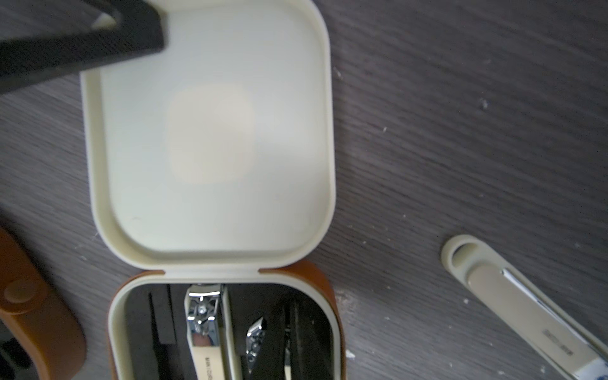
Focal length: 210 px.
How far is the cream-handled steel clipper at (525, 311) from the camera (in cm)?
8.3
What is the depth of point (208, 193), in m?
0.091
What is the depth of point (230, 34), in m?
0.083
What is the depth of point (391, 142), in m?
0.092
